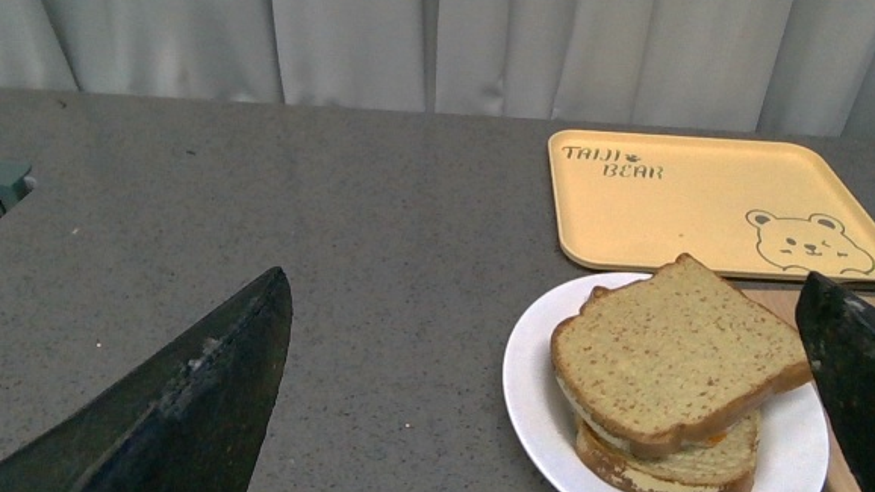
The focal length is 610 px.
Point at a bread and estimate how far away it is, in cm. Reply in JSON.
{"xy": [668, 356], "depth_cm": 36.0}
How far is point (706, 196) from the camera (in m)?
0.625
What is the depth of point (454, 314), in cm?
46.9
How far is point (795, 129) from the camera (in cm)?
76.0
